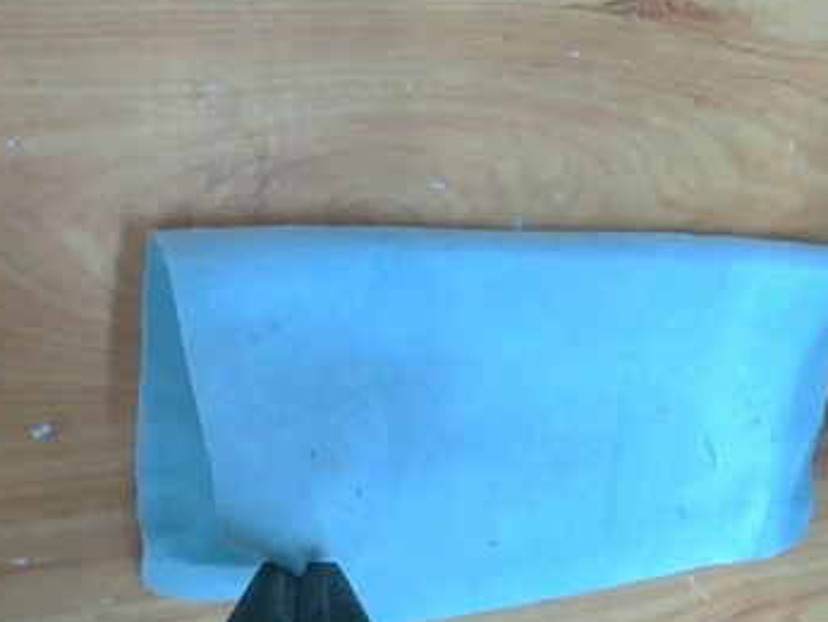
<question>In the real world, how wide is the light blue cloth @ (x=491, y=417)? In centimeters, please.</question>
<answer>6.7 centimeters</answer>
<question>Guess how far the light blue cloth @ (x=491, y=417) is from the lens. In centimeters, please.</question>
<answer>17.4 centimeters</answer>
